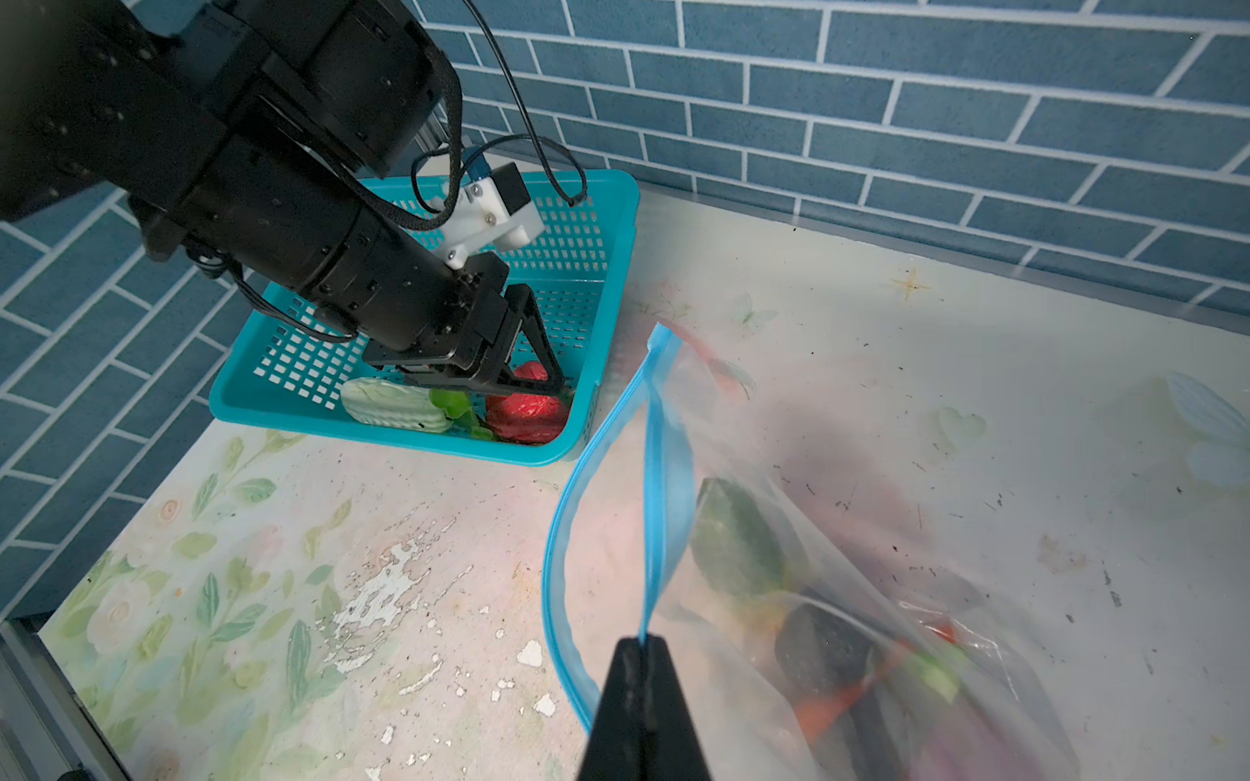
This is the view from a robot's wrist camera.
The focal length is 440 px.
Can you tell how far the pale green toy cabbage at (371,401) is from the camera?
38.6 cm.

